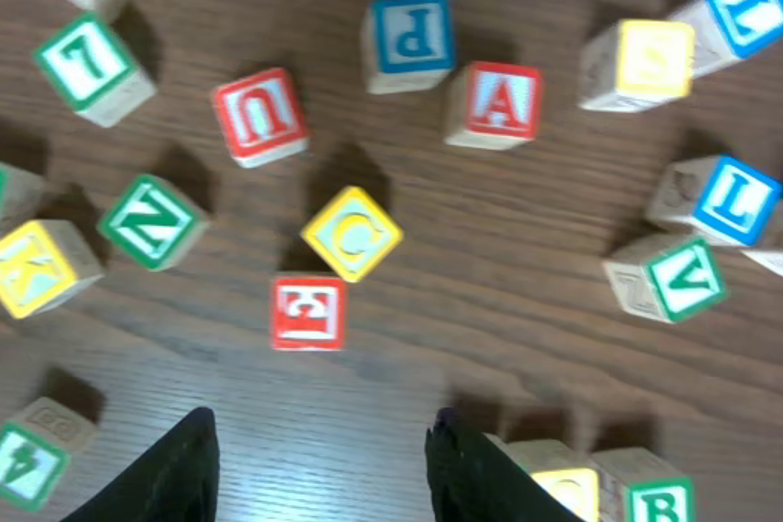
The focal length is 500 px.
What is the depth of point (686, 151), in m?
0.237
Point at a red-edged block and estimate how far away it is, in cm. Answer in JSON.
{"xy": [257, 103], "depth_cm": 19.7}
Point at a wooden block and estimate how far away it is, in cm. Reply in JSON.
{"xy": [38, 266], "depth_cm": 19.7}
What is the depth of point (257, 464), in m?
0.238
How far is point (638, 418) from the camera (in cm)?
24.5
